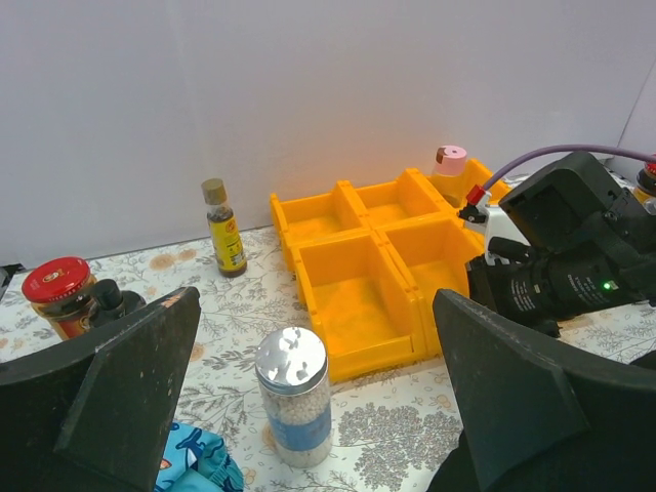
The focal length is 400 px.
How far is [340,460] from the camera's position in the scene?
397 millimetres

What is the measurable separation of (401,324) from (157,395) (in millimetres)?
405

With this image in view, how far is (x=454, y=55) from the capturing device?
636mm

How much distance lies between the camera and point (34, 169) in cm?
58.2

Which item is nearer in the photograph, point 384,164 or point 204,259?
point 204,259

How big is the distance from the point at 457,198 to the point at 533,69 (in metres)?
0.26

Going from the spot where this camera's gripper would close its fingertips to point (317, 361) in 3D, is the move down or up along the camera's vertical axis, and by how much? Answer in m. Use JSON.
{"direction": "down", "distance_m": 0.069}

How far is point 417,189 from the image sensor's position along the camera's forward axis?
2.122 feet

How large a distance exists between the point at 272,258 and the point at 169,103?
0.27m

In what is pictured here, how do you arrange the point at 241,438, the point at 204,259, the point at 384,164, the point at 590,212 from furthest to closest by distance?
the point at 384,164 → the point at 204,259 → the point at 241,438 → the point at 590,212

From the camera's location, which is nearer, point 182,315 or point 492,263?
point 182,315

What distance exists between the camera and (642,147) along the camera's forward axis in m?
0.78

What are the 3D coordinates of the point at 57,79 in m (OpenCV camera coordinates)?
(-0.345, -0.224, 0.523)

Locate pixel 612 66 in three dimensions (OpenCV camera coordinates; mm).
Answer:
(524, -329, 712)

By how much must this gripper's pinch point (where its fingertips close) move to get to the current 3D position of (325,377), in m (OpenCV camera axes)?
(0.006, 0.084, 0.172)

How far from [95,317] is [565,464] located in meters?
0.44

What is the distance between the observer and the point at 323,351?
0.32 meters

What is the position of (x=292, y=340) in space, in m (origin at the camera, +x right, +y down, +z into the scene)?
(-0.022, 0.074, 0.329)

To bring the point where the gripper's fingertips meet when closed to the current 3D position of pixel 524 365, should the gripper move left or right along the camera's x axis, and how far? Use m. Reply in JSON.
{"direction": "right", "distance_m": 0.045}

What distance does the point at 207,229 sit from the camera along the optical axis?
71.2 centimetres

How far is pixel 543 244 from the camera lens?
0.31 m

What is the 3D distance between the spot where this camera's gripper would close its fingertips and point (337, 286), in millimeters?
433

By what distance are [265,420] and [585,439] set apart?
411mm

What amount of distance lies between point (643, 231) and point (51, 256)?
78.6cm

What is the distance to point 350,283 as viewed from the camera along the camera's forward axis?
584 millimetres

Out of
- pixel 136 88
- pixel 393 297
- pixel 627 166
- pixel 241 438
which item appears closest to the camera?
pixel 241 438

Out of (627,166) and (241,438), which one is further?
(627,166)
